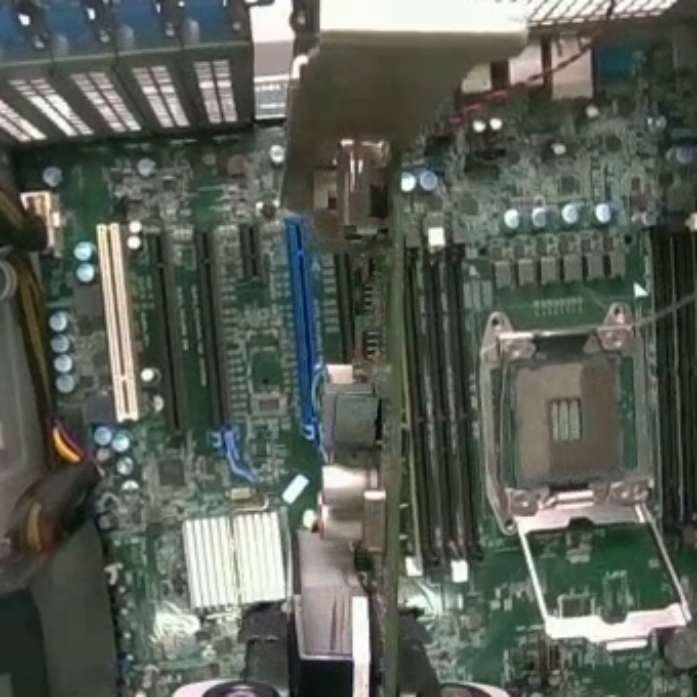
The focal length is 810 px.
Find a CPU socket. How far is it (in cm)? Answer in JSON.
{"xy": [562, 390], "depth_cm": 36.7}
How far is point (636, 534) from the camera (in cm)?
37.6
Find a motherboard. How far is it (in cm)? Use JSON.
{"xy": [566, 216], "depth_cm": 35.5}
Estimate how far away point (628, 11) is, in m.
0.308
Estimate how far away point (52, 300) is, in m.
0.361
